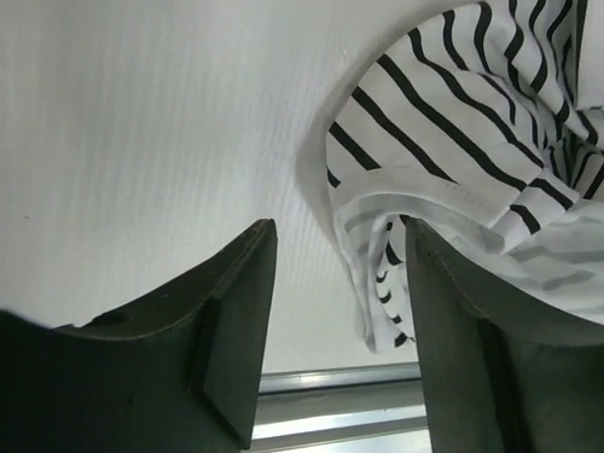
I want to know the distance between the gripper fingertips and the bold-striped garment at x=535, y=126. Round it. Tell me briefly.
13 centimeters.
